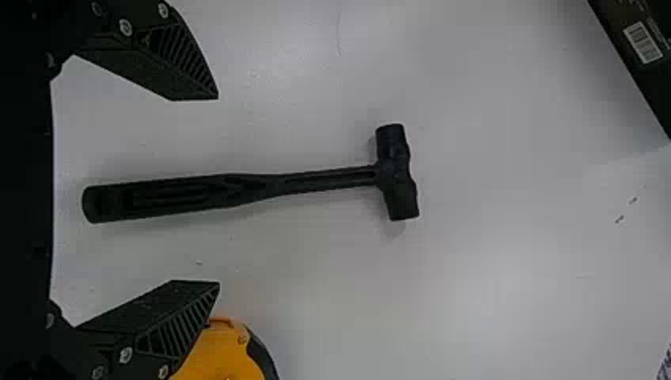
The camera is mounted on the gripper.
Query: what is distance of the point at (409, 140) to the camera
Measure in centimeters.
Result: 27.9 centimetres
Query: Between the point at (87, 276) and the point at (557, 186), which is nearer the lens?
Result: The point at (87, 276)
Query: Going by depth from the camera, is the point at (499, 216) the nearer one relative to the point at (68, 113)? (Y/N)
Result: N
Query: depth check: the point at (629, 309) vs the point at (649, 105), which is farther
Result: The point at (649, 105)
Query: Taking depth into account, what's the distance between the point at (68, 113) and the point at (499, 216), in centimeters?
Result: 32.2 centimetres
